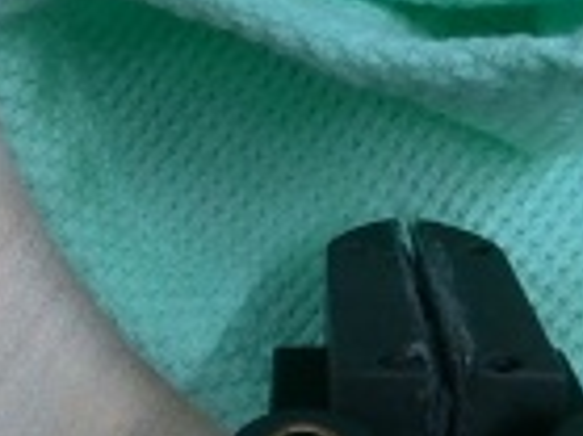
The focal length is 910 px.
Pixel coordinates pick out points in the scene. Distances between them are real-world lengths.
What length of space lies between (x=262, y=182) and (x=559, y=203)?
3.3cm

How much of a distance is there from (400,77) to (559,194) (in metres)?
0.024

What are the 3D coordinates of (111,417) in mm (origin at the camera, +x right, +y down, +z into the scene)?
(-21, 24, 109)

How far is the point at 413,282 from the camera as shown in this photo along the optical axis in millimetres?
88

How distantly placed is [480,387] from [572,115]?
3.3 cm

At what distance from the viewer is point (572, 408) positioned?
0.248 ft

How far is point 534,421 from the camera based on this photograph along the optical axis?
0.074 meters

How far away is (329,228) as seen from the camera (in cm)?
9.8

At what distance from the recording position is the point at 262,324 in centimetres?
9.5

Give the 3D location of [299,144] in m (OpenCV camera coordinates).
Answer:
(0.001, -0.008, 0.099)

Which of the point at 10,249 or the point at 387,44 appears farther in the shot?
the point at 10,249

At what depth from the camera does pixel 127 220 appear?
9.7 centimetres

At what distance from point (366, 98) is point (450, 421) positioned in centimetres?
3.9

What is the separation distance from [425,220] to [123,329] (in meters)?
0.035

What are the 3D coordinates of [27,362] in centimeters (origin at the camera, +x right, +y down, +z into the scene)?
(-3.2, 1.7, 11.1)

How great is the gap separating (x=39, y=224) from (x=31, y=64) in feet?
0.066

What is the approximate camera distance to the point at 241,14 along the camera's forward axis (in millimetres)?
89

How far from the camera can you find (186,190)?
9.9 cm

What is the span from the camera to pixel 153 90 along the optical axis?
0.324 feet
